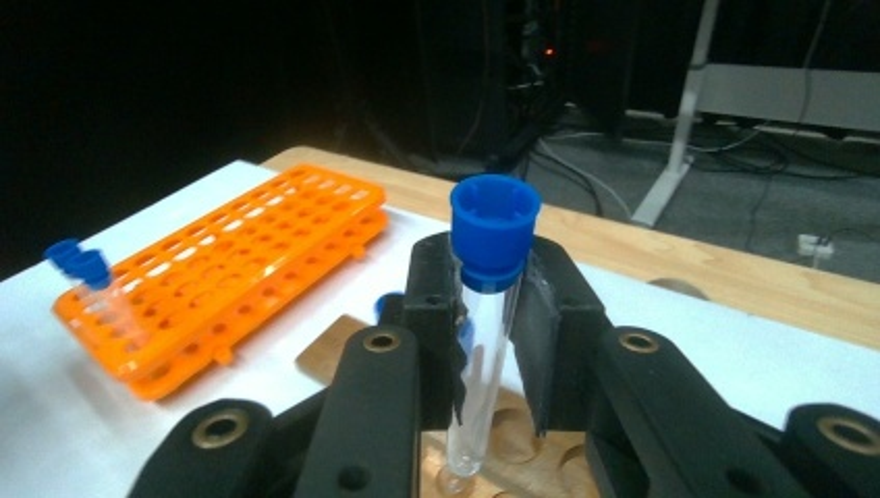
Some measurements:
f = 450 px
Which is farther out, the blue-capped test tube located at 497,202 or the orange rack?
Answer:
the orange rack
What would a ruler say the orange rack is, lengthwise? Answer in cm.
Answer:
23.5 cm
